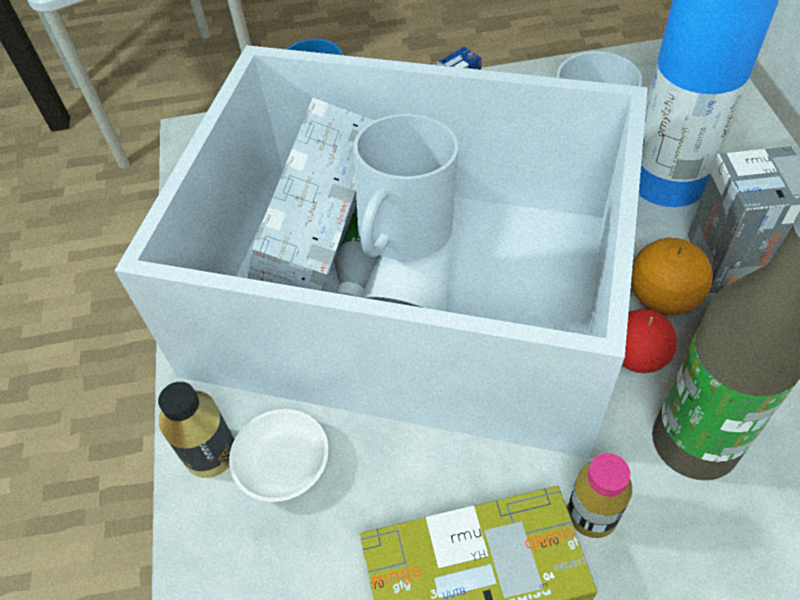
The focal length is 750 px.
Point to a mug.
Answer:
(405, 199)

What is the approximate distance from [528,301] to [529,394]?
18.2cm

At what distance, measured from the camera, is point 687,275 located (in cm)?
70.1

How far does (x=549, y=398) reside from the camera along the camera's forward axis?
603 millimetres

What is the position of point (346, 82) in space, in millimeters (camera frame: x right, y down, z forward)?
(-54, -220, 765)

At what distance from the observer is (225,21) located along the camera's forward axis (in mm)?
2220

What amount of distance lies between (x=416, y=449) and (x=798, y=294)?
13.61 inches

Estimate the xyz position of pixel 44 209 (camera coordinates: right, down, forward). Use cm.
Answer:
(-85.0, -21.7, 180.4)

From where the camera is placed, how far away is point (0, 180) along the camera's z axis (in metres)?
1.873

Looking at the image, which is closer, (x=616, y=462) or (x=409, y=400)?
(x=616, y=462)

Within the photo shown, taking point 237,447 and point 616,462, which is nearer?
point 616,462

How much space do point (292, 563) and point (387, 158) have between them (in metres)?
0.363

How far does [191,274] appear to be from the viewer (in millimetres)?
600

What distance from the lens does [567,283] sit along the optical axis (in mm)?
780

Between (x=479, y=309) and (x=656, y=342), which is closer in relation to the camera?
(x=656, y=342)

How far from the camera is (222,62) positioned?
2.104 m

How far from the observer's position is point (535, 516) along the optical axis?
1.975 ft

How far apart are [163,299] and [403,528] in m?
0.271
